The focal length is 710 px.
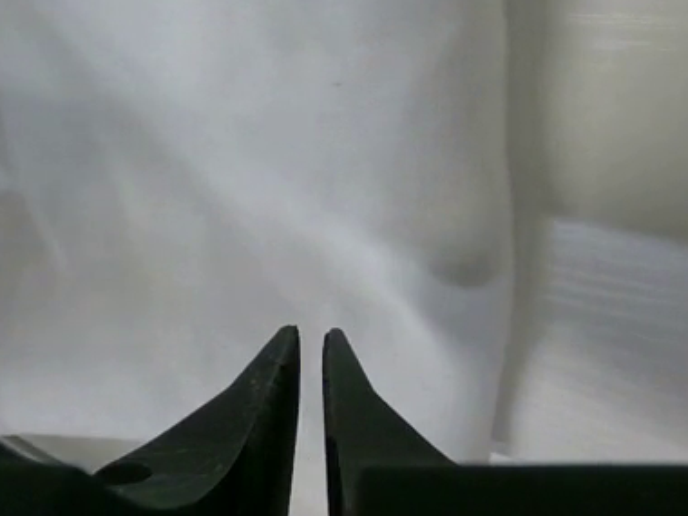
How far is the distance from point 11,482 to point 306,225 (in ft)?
0.490

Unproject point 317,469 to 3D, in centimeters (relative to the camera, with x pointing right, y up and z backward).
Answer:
(-0.3, -2.3, -7.8)

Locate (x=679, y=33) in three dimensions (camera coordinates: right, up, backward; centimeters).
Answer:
(5.7, 3.8, -12.0)

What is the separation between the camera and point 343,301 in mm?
187

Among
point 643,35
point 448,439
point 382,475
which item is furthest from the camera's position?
point 448,439

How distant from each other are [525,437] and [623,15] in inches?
4.49

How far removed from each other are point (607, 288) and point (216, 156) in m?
0.102

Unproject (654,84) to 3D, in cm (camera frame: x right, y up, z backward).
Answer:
(5.6, 3.1, -12.6)

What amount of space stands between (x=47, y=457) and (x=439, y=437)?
1.134ft

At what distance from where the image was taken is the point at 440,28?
0.447ft

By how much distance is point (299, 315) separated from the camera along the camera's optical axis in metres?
0.198

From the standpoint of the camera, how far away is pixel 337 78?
0.153 metres

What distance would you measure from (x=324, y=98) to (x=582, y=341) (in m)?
0.081

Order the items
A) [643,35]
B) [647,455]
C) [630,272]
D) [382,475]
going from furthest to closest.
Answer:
[647,455] → [630,272] → [643,35] → [382,475]

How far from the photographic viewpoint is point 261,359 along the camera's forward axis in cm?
12.6

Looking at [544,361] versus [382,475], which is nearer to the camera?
[382,475]

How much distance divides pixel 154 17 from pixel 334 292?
8.2 cm

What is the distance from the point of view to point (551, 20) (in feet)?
0.429

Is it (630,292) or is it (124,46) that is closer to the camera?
(630,292)

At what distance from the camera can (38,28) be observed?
0.196 m

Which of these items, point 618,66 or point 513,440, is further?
point 513,440

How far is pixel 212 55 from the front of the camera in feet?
0.554

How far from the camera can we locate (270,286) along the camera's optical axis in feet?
0.651
